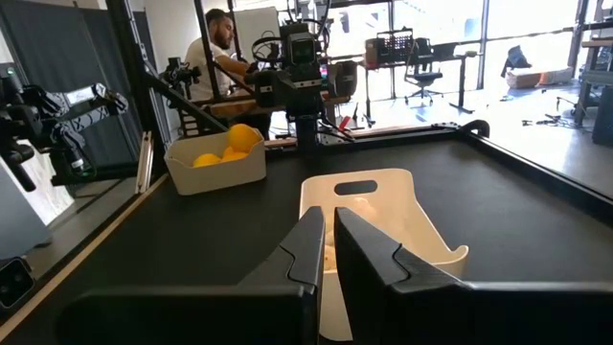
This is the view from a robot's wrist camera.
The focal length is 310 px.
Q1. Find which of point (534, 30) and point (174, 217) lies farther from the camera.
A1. point (534, 30)

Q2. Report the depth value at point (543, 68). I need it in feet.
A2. 11.8

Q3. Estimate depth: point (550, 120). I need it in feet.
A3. 9.9

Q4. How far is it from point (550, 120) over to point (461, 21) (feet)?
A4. 4.7

